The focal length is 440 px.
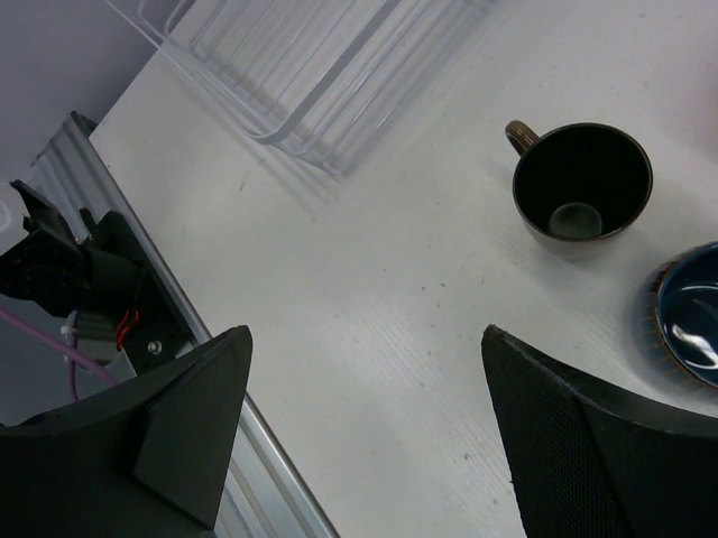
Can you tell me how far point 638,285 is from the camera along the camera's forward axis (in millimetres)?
283

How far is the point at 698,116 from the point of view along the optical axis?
29.0 centimetres

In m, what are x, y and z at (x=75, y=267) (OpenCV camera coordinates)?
(-0.249, -0.007, 0.372)

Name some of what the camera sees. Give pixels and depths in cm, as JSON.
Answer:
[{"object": "navy cup", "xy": [687, 315], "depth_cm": 26.5}, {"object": "upright dark brown cup", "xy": [582, 185], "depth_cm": 27.8}]

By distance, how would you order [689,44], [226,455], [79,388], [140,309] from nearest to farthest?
1. [226,455]
2. [689,44]
3. [140,309]
4. [79,388]

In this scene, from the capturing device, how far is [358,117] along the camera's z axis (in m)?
0.402

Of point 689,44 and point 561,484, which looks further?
point 689,44

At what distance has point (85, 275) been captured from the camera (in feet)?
1.273

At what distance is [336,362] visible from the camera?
1.171 ft

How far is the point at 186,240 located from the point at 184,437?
1.291 feet

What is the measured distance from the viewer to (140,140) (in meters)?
0.523

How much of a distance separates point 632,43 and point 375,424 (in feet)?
1.110

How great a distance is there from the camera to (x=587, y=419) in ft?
0.266

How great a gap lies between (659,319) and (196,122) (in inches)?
18.67

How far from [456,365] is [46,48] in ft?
1.926

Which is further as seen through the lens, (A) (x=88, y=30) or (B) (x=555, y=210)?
(A) (x=88, y=30)

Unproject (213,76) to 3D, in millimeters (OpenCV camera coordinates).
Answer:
(-174, -225, 495)

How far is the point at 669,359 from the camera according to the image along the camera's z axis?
0.727 ft
